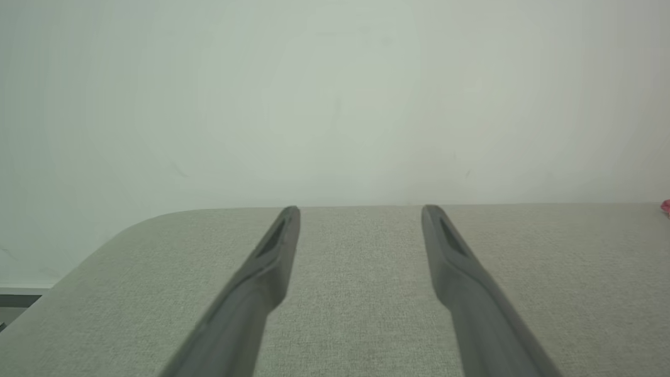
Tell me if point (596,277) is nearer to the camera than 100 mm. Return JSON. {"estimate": false}
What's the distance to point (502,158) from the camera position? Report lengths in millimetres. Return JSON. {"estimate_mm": 612}
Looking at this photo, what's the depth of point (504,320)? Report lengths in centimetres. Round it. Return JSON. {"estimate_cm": 6}
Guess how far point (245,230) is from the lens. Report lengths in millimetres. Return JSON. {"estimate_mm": 413}
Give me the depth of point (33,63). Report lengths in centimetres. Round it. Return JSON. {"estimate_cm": 56}
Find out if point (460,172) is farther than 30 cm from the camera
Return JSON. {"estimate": true}
